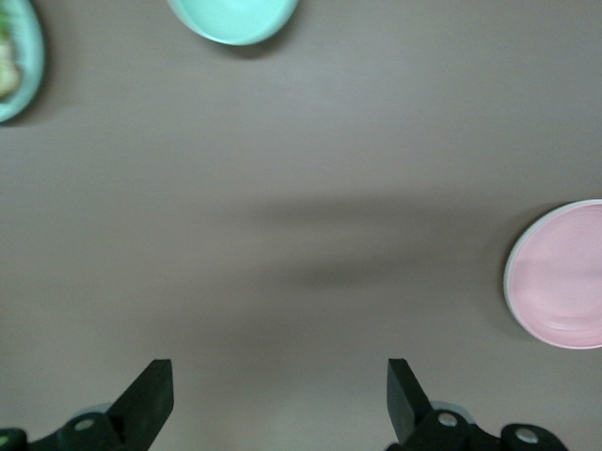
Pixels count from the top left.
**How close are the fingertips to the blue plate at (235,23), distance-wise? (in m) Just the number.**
0.388

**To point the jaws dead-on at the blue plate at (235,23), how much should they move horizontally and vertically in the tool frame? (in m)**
0.067 left; 0.272 up

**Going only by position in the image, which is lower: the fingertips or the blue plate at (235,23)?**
the fingertips

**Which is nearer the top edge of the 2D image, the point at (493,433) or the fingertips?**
the fingertips

